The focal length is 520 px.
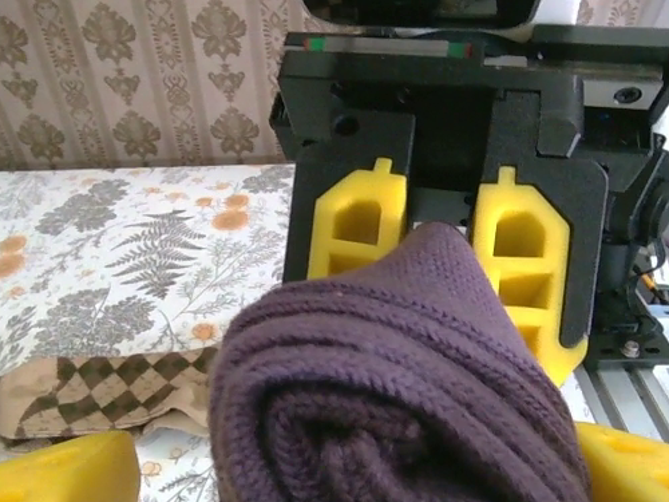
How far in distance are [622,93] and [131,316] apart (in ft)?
1.42

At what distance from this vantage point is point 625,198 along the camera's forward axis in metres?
0.38

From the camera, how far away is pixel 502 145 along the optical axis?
11.4cm

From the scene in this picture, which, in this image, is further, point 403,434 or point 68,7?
point 68,7

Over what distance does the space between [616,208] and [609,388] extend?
13.4 centimetres

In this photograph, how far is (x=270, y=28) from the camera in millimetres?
638

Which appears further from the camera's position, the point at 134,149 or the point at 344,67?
the point at 134,149

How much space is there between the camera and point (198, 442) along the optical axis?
0.36 m

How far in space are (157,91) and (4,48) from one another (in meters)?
0.20

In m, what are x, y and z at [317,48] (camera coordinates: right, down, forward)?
(-0.004, -0.050, 0.130)

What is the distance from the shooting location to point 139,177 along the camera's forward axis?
68.0 centimetres

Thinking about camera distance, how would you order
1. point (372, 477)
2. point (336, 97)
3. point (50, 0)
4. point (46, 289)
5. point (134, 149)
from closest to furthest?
point (372, 477) < point (336, 97) < point (46, 289) < point (50, 0) < point (134, 149)

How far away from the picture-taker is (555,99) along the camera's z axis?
4.47 inches

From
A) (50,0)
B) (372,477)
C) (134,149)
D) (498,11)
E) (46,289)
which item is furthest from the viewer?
(134,149)

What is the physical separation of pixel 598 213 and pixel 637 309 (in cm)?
38.7

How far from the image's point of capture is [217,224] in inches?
22.90

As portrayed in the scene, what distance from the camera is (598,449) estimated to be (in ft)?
0.26

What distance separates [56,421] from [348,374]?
361 millimetres

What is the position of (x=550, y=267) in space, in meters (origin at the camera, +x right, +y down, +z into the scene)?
(0.045, 0.003, 0.108)

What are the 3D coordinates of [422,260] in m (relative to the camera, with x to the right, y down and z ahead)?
(0.015, 0.002, 0.087)

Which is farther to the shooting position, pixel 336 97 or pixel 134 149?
pixel 134 149

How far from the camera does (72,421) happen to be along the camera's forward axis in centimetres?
35.8

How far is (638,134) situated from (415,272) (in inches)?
3.47
